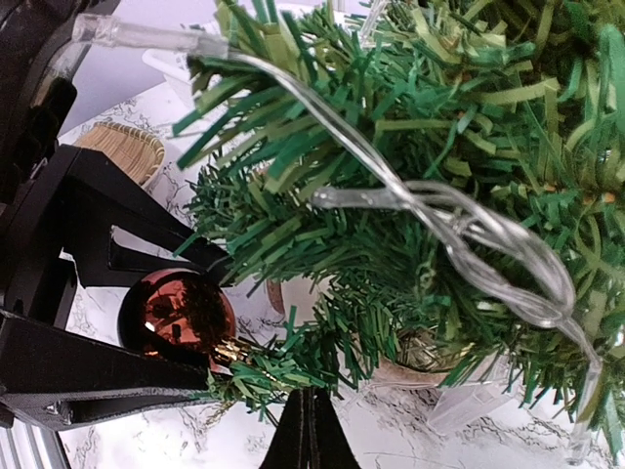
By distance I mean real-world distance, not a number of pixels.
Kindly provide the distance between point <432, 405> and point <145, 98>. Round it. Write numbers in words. fifty-nine centimetres
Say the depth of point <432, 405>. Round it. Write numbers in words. twenty-one centimetres
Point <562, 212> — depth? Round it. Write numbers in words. seven centimetres
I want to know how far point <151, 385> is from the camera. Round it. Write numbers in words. eight centimetres
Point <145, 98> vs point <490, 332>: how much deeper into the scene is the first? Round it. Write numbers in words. forty-two centimetres
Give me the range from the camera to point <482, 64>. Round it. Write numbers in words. six centimetres
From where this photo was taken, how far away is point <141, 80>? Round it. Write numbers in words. fifty-four centimetres
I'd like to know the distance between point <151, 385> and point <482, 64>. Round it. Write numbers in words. twelve centimetres
